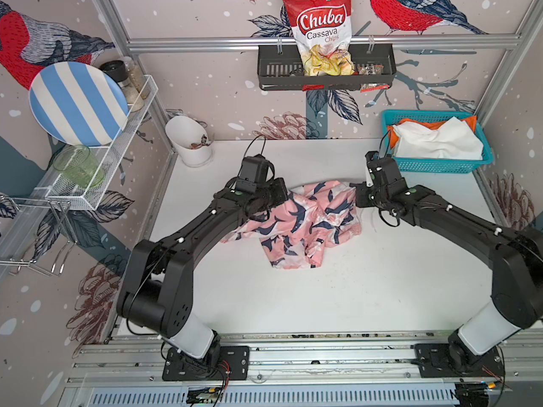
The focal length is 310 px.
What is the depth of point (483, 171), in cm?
119.0
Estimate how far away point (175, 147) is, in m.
1.070
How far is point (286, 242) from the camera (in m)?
0.952
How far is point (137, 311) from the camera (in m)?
0.448
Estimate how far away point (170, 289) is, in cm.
44.8
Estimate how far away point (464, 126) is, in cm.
112.0
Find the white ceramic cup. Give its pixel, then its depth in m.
(189, 137), 1.098 m
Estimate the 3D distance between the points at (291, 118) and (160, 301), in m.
0.879
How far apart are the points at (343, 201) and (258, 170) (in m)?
0.293
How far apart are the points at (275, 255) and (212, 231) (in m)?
0.397
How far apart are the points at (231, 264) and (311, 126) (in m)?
0.607
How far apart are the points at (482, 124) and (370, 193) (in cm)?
67.5
